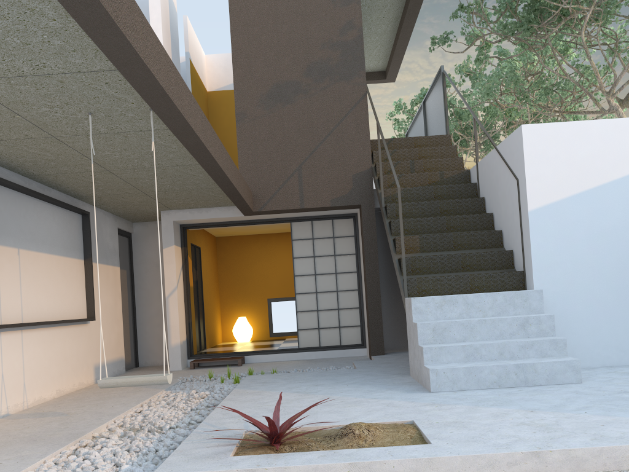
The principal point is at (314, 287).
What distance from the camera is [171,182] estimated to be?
5803 millimetres

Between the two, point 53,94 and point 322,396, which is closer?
point 53,94

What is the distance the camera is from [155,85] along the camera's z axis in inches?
116

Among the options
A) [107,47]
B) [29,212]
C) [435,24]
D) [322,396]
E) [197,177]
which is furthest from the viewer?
[435,24]

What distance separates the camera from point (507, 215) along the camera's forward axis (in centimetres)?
548

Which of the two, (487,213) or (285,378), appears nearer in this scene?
(285,378)

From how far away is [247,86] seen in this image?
715 centimetres

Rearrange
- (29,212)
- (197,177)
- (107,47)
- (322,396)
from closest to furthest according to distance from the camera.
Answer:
(107,47) < (322,396) < (29,212) < (197,177)

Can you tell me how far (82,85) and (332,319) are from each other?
517 centimetres

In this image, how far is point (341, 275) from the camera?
309 inches

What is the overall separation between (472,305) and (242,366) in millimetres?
3601

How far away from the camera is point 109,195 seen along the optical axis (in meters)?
6.24

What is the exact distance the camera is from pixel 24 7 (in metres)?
2.38

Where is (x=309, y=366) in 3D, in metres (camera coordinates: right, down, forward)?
(-0.06, 1.00, 6.83)

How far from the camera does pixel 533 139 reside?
16.3 ft

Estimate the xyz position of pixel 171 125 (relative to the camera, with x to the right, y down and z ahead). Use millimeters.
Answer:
(-954, -1074, 3607)

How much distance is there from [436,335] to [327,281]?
3.43m

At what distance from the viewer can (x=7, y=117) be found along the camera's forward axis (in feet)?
12.0

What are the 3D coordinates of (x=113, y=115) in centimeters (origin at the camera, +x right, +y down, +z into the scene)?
(-139, -119, 375)

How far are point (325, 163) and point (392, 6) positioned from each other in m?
3.11

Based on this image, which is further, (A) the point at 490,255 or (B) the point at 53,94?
(A) the point at 490,255

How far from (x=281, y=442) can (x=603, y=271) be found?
354 centimetres

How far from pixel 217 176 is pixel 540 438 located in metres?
3.61
